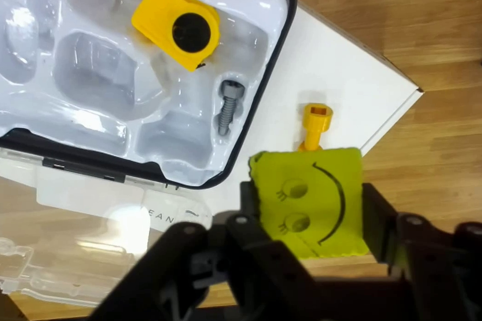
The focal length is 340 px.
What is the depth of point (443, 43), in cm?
44.6
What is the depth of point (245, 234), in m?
0.116
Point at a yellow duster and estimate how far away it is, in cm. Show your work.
Location: (309, 202)
Endpoints: (304, 151), (313, 258)
Size in the image = √((313 - 304)² + (258 - 151)²) = 107 px
Real size ≈ 4.9 cm
Depth = focal length · real size / size in the image = 340 · 4.9 / 107 = 15.6 cm
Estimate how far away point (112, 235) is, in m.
0.496
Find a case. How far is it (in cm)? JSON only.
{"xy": [94, 76], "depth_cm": 31.0}
